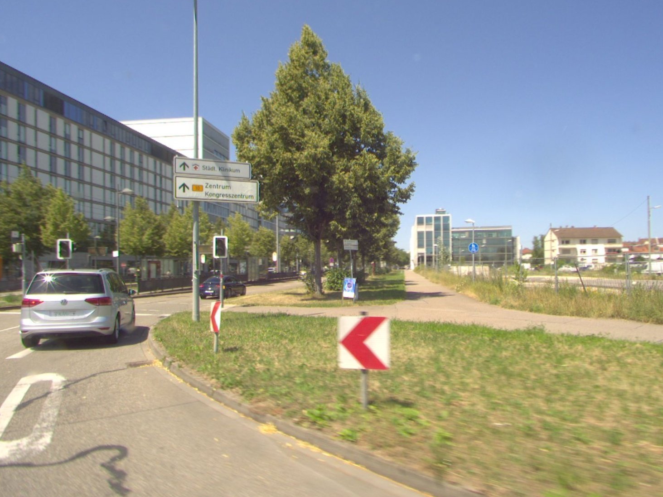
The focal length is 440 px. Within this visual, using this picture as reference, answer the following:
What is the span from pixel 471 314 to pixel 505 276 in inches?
404

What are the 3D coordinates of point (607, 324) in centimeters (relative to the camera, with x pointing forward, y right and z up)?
(1192, 765, -202)

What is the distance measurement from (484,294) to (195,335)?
15.8m

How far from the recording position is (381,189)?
2280cm

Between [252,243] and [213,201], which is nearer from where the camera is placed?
[213,201]

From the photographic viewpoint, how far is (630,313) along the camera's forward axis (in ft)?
40.5

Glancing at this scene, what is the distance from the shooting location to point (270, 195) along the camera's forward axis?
22611 millimetres

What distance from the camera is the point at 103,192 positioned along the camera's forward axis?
264ft

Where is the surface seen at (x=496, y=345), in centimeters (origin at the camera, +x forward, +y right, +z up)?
(888, 336, -191)

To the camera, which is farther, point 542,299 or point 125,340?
point 542,299

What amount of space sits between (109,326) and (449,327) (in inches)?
311

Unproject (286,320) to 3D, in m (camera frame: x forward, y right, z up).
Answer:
(14.38, -1.45, -2.23)

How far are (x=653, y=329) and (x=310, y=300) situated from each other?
16.2 metres

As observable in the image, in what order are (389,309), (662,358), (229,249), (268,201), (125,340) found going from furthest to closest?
(268,201) → (229,249) → (389,309) → (125,340) → (662,358)

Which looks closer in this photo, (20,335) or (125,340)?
(20,335)

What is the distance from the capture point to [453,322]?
13.3 metres

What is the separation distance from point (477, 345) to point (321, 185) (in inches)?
590

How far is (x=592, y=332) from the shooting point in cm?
1084

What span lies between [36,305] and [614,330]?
42.6 feet

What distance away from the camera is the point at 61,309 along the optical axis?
8.82m

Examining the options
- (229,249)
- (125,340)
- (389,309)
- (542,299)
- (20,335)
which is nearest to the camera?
(20,335)

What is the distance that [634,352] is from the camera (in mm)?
7745

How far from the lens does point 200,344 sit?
848 cm
